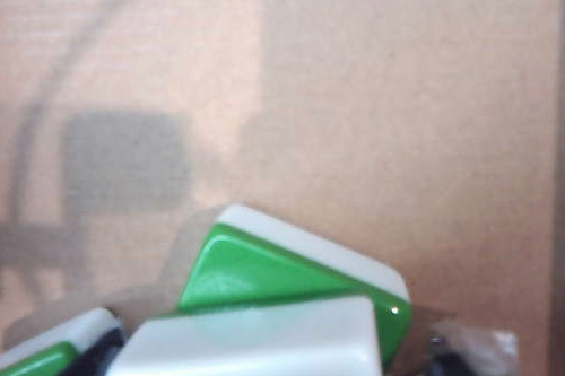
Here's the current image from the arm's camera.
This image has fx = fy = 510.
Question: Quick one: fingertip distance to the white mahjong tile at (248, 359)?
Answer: about 18 mm

